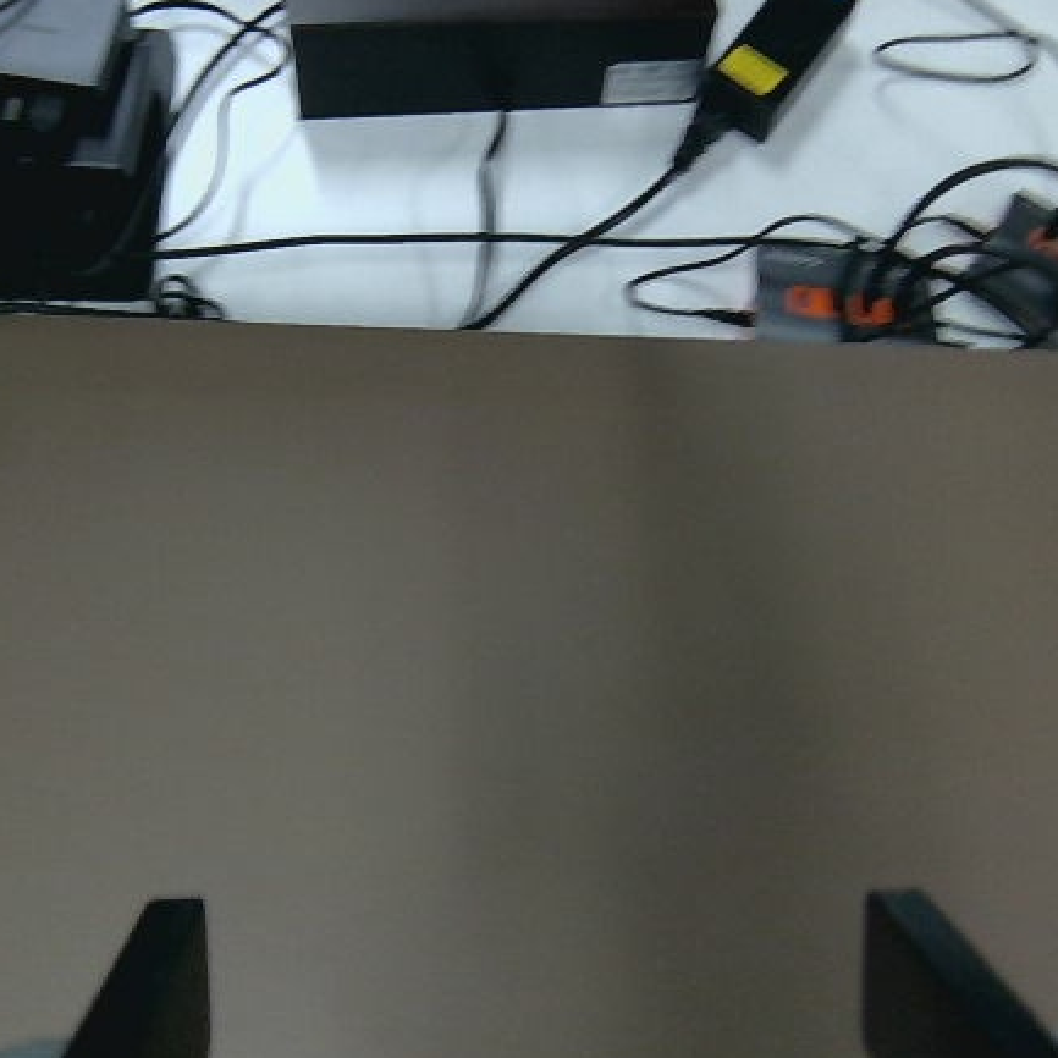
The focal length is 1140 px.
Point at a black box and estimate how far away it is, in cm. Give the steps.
Location: (419, 13)
Opposite edges: (291, 17), (714, 17)
Span in the image = 714 - 291 = 423 px
Physical span ≈ 22.8 cm
Distance = focal length * physical span / span in the image = 1140 * 22.8 / 423 = 61.4 cm
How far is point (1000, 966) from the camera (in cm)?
41.5
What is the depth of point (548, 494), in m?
0.464
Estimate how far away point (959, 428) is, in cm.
51.5
